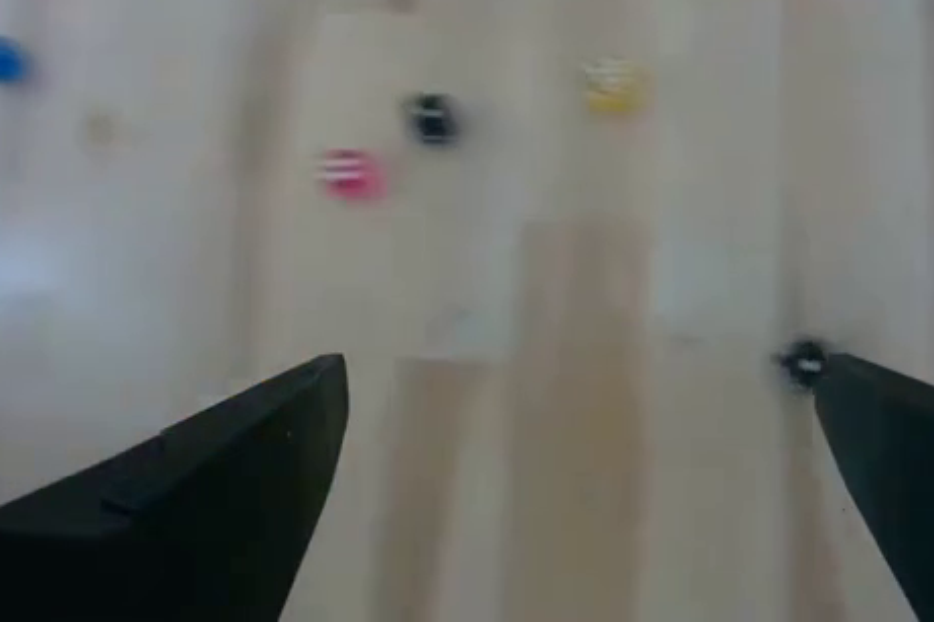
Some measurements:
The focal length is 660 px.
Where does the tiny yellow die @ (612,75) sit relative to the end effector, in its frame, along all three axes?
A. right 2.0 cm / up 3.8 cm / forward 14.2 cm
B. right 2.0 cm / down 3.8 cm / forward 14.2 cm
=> A.
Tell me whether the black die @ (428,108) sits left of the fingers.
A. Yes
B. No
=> A.
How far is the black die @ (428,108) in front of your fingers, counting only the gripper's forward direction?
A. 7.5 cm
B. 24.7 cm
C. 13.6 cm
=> C.
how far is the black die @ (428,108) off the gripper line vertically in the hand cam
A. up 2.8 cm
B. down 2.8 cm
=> A.
